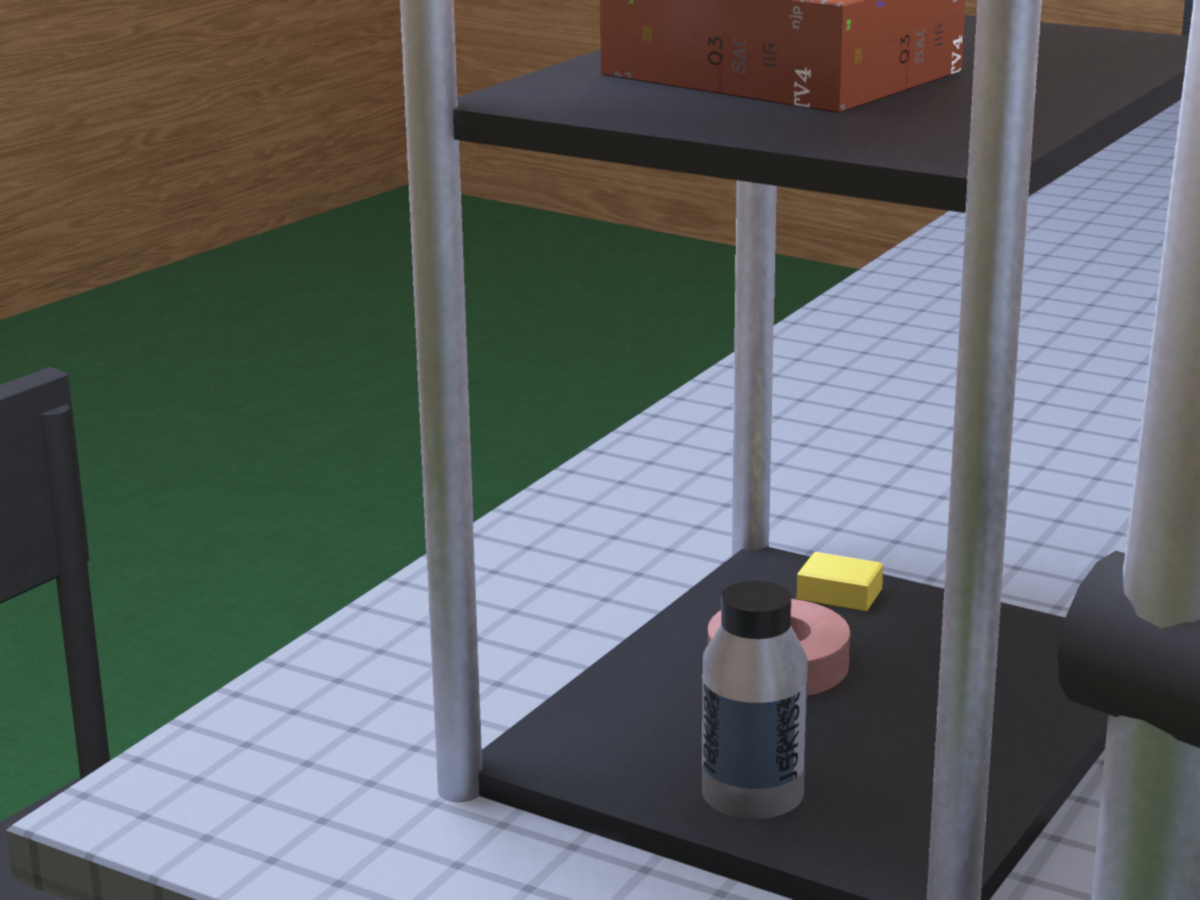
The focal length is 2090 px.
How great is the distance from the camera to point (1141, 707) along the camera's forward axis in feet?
2.202

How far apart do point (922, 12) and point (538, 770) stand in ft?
1.225

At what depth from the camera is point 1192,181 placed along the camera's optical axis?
62.2 centimetres

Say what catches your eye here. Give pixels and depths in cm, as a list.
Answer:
- block (839,581): 108.9 cm

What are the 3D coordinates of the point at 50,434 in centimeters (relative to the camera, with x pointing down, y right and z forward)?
(-1.3, -46.2, 175.7)

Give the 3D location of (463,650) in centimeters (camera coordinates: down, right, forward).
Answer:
(8.8, -6.0, 91.8)

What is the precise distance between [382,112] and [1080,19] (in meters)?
1.916

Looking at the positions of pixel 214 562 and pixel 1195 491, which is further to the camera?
pixel 214 562

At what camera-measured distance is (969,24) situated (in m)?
0.981

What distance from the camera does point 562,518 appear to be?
123.6 centimetres

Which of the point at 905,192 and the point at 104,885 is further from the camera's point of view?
the point at 104,885

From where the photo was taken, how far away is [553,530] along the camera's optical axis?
4.005 ft

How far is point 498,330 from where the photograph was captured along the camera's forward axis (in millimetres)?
4461

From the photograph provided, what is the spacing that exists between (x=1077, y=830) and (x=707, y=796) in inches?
6.43

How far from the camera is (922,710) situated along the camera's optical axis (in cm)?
99.4

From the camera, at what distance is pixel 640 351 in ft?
14.195

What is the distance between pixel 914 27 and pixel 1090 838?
35.8cm

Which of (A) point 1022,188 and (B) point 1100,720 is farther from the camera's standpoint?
(B) point 1100,720
